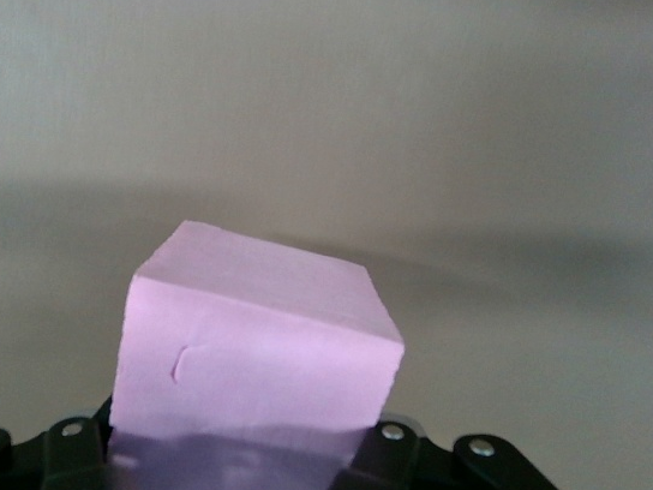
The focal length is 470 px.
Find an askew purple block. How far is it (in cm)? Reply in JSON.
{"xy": [261, 354], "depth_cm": 10.7}
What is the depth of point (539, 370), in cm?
22.8
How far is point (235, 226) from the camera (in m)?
0.214
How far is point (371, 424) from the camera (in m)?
0.116
